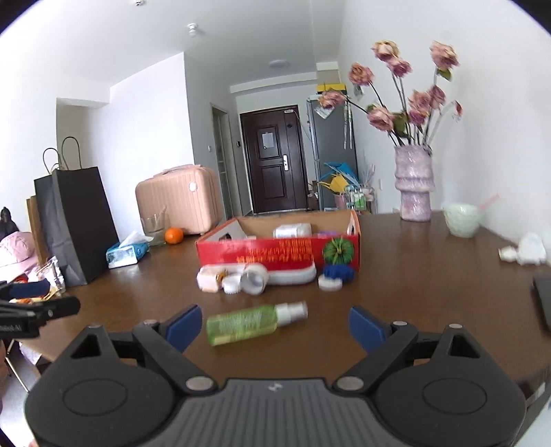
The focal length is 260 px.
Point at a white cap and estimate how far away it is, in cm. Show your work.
Pixel: (288, 312)
Opposite edges: (276, 316), (307, 309)
Span in pixels = √((307 - 276)² + (316 - 309)²) = 32 px
Actual span ≈ 4.1 cm
Distance from the camera = focal length × actual span / span in pixels = 260 × 4.1 / 32 = 33.3 cm
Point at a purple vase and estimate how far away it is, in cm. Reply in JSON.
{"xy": [414, 163], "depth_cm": 65.4}
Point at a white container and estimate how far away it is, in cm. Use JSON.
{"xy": [461, 216], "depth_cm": 50.6}
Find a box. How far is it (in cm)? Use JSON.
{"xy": [243, 241], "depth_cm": 48.0}
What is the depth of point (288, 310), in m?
0.314
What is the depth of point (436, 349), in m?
0.067
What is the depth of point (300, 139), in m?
4.648
